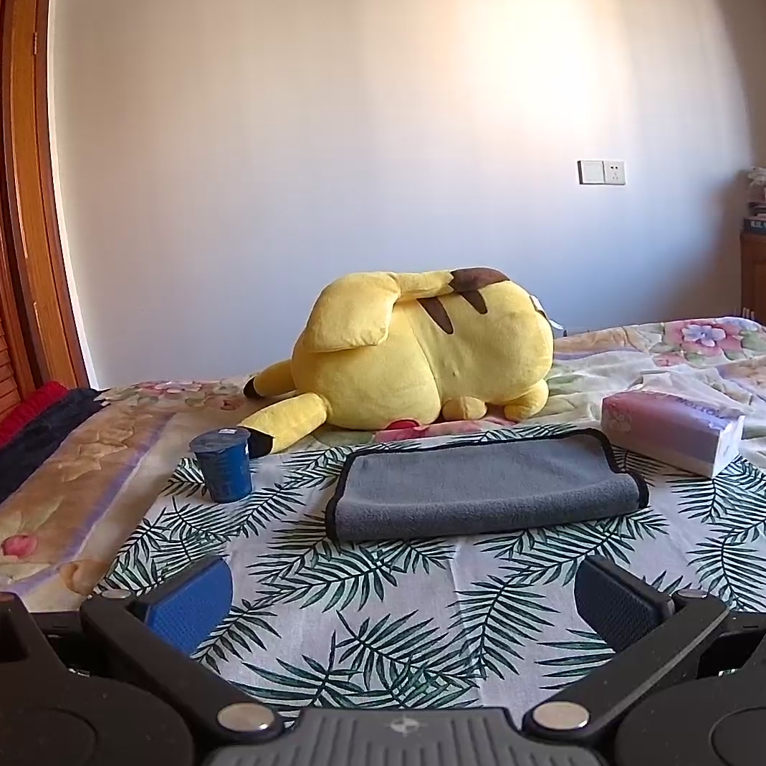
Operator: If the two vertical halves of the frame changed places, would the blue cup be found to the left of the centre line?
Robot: no
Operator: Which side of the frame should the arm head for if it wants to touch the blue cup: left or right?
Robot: left
